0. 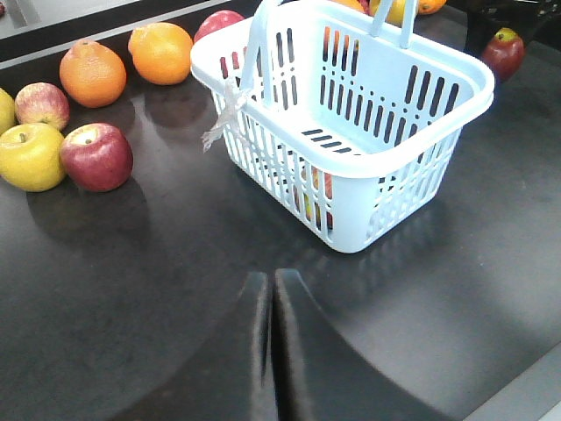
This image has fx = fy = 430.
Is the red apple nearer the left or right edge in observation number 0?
Left

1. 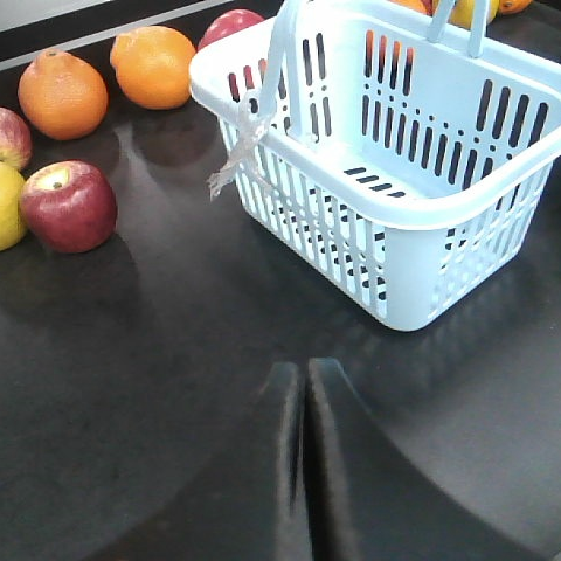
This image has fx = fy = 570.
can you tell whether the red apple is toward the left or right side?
Left

